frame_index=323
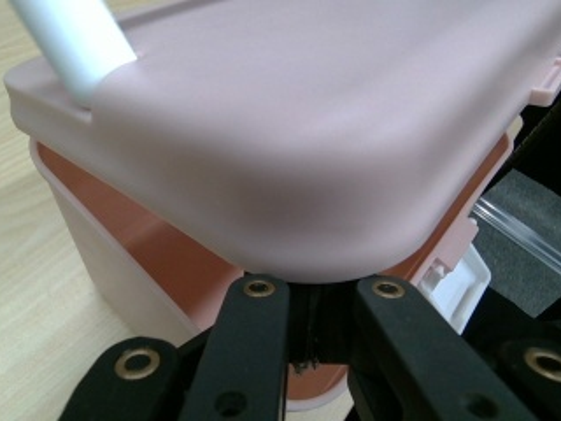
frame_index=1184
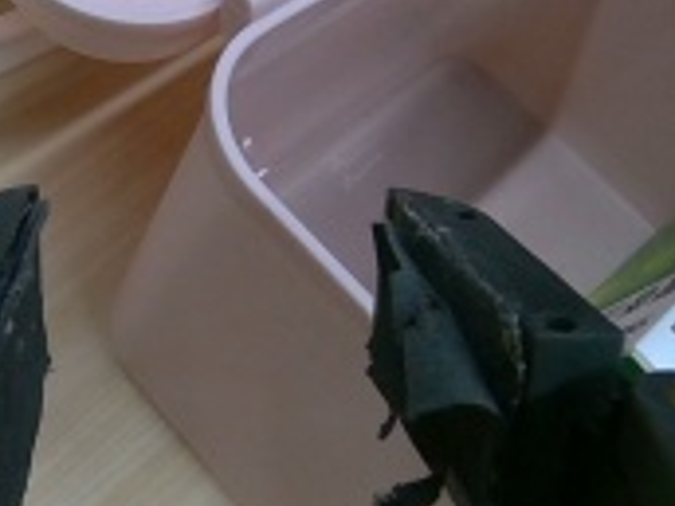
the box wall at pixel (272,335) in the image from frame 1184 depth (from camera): 178 mm
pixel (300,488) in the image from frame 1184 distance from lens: 214 mm
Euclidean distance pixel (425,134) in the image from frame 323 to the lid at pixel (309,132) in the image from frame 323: 24 mm
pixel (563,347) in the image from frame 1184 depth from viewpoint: 80 mm
